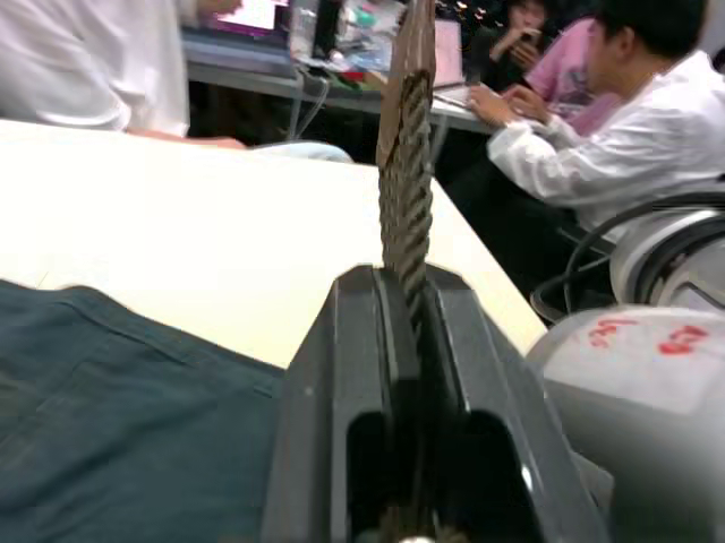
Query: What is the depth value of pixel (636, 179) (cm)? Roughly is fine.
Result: I'd estimate 88 cm.
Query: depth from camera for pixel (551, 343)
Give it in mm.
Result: About 174 mm from the camera.
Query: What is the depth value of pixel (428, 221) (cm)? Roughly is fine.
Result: 8 cm from the camera.
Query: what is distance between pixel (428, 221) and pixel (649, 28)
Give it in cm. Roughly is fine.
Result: Approximately 115 cm.
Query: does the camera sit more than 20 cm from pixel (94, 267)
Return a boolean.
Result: true
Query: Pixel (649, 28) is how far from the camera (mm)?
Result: Around 933 mm.
